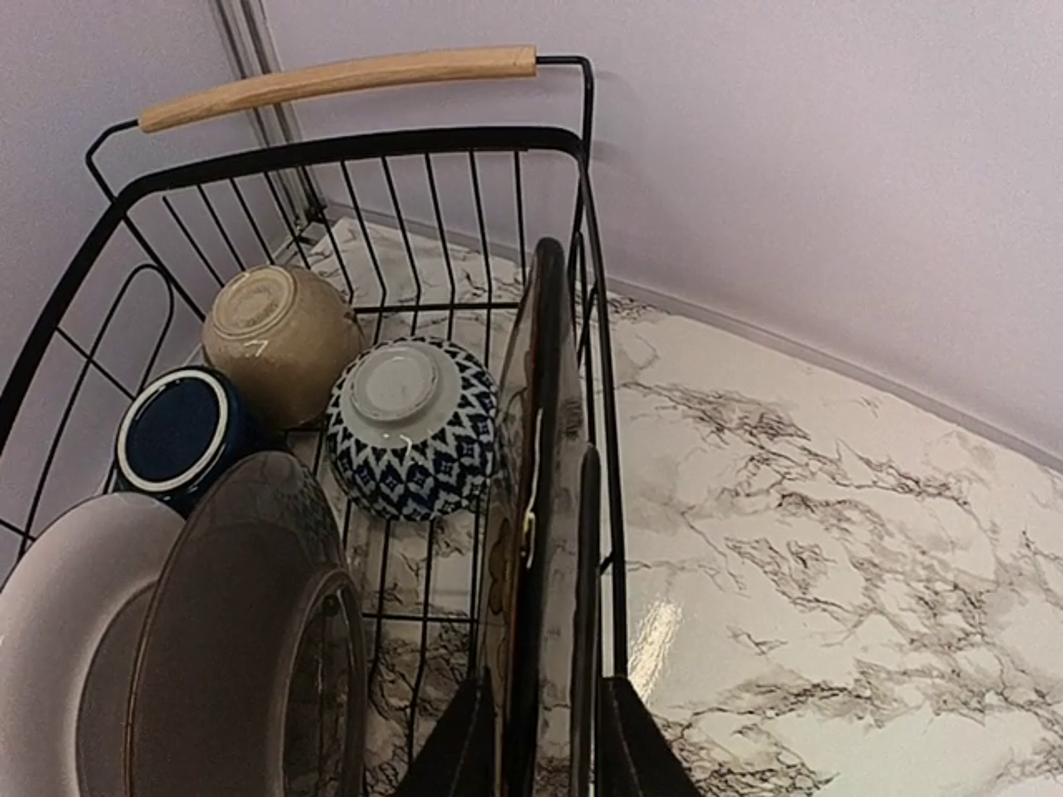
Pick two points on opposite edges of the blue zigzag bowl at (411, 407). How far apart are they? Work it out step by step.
Physical size ≈ 10.2 cm
Edges: (403, 518), (416, 338)
Size in the image = sqrt((416 - 403)^2 + (518 - 338)^2) = 180 px
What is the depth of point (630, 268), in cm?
42.6
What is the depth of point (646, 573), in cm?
31.6
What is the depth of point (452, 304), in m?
0.420
